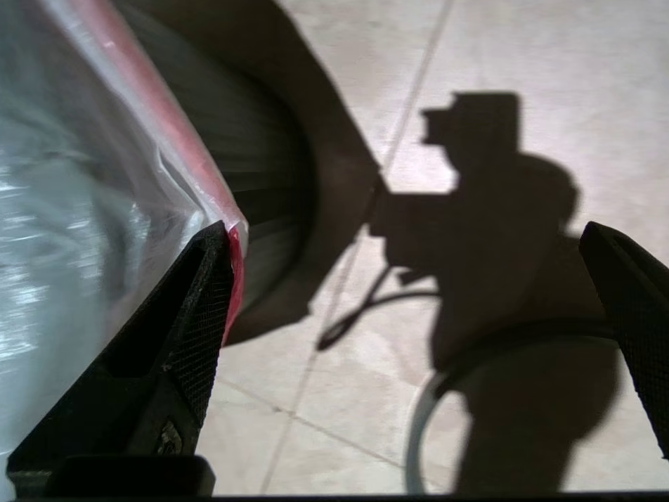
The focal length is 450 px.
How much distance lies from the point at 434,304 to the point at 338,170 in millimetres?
130

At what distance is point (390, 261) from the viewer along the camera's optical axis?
1.173 ft

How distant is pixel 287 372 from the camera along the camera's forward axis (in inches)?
15.87

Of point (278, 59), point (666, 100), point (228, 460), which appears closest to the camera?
point (666, 100)

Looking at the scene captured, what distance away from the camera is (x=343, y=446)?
400mm

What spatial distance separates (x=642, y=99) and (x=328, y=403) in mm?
336

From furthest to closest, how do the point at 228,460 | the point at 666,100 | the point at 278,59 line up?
1. the point at 228,460
2. the point at 278,59
3. the point at 666,100

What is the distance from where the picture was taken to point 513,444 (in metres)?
0.35

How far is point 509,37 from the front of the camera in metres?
0.30

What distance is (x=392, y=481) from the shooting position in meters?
0.39

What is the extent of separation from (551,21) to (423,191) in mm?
144

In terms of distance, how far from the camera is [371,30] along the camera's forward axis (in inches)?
13.02

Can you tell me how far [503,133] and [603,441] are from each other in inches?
9.88

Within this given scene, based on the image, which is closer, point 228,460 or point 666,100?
point 666,100

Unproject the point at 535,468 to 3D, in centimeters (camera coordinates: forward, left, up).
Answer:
(35.3, -16.3, -17.7)

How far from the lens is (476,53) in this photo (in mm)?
312

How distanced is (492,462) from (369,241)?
0.21 metres

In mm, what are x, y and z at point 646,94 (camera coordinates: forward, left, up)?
(285, -209, 105)

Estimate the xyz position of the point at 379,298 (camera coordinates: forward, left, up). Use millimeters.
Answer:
(366, -36, -38)

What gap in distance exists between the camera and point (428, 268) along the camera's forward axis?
350 millimetres

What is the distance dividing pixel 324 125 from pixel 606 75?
203 millimetres

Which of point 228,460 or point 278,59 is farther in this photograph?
point 228,460

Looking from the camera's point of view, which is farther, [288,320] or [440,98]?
[288,320]
